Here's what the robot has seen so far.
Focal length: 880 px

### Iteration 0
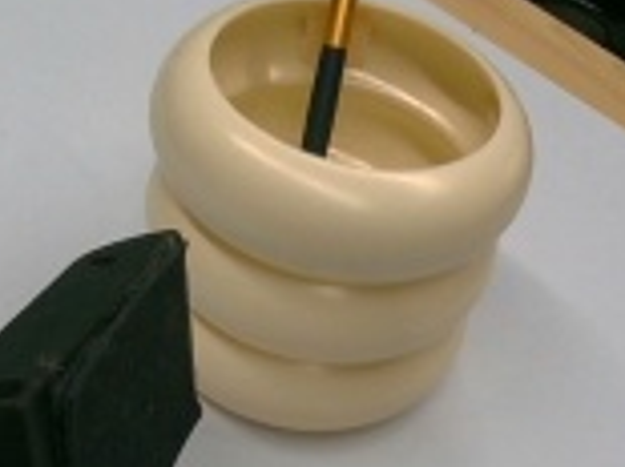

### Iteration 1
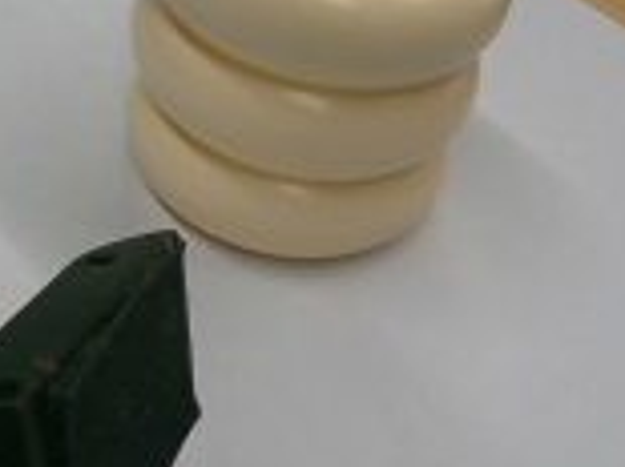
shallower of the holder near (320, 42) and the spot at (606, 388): holder near (320, 42)
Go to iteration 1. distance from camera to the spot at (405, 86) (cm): 22.6
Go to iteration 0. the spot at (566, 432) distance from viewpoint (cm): 28.2
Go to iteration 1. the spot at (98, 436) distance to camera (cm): 7.7
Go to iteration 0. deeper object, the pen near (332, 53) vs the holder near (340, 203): pen
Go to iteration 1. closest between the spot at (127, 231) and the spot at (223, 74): spot at (223, 74)
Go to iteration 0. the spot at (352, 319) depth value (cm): 22.7
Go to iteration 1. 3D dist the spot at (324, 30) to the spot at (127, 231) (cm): 9.6
